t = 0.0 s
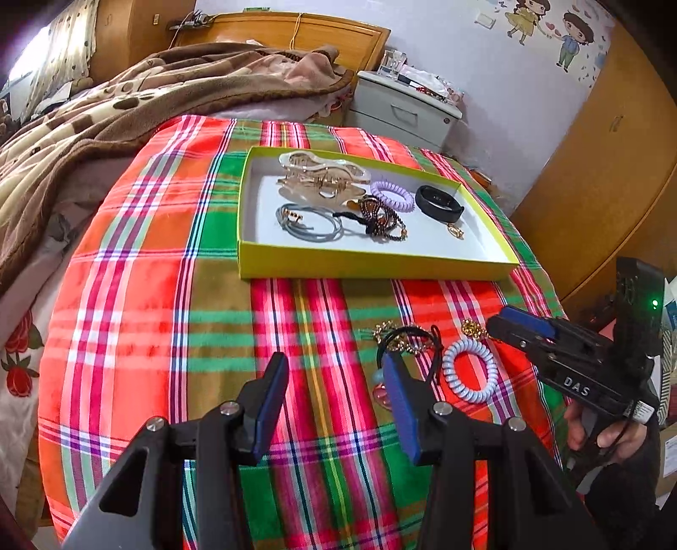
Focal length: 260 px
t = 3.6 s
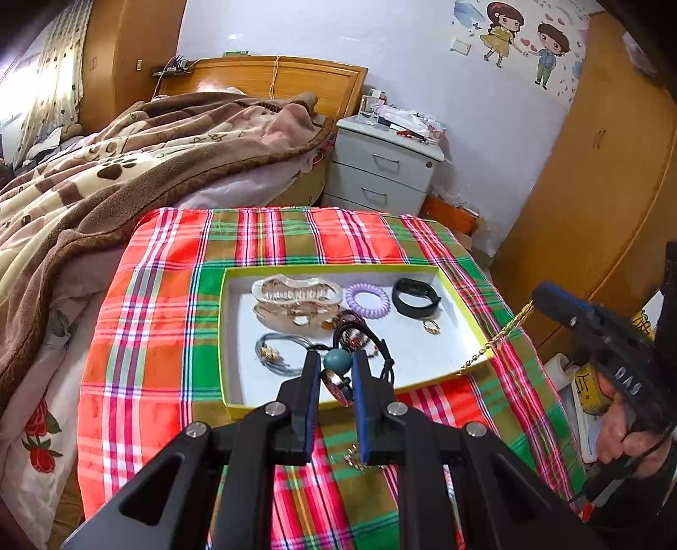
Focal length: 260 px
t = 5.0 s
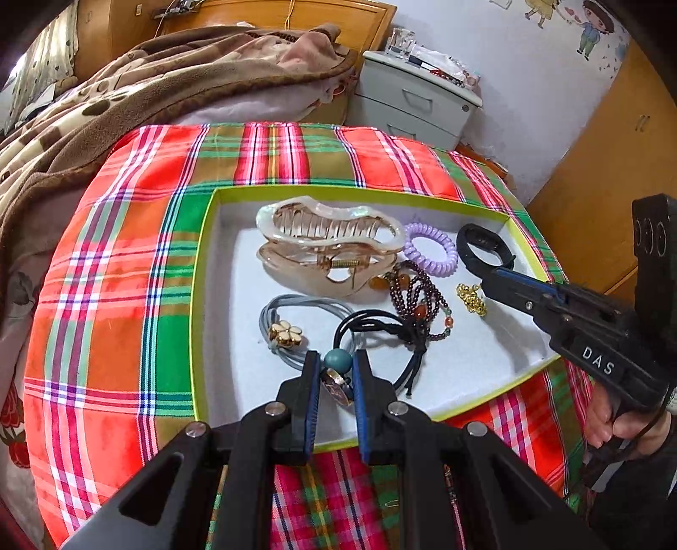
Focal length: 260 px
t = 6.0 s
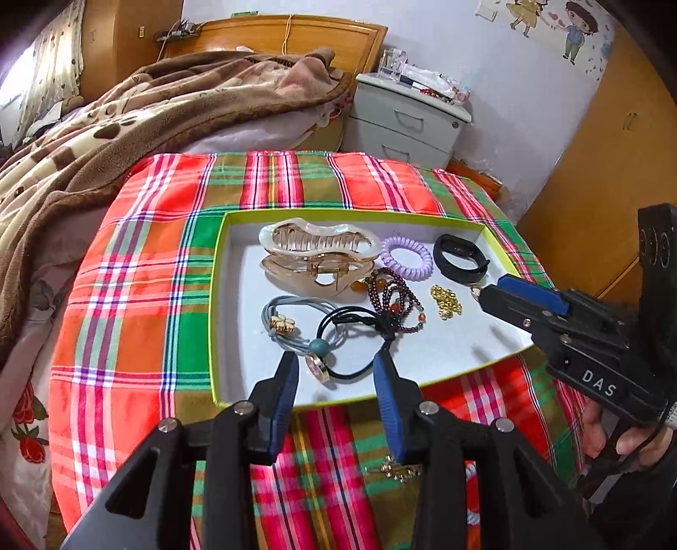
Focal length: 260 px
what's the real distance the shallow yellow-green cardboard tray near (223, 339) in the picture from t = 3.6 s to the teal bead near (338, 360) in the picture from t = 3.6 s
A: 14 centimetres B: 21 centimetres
A
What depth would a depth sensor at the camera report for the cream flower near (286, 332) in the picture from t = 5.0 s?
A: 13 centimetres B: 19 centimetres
A
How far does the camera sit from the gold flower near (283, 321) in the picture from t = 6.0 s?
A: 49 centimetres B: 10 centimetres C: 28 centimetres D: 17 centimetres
D
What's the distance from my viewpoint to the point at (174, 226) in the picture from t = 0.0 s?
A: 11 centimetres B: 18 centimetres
B
